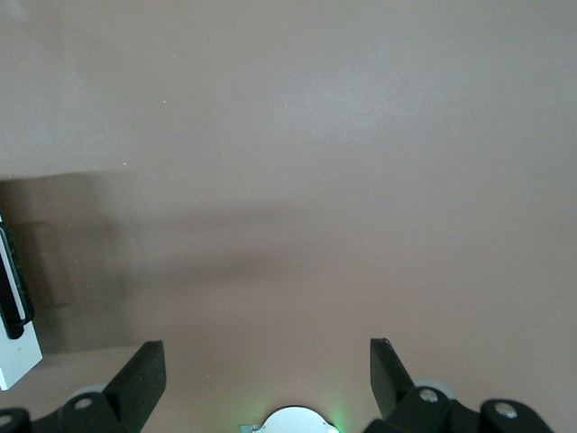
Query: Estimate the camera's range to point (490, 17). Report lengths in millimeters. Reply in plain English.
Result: In camera coordinates, point (490, 17) has a depth of 571 mm.
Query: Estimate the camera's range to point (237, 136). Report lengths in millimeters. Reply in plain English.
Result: In camera coordinates, point (237, 136) has a depth of 618 mm.
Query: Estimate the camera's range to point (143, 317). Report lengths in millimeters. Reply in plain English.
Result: In camera coordinates, point (143, 317) has a depth of 692 mm.
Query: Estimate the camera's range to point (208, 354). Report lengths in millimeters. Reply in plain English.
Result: In camera coordinates, point (208, 354) has a depth of 706 mm.
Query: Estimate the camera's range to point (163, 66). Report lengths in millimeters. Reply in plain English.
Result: In camera coordinates, point (163, 66) has a depth of 596 mm.
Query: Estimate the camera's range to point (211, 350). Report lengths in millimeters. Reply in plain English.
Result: In camera coordinates, point (211, 350) has a depth of 704 mm.
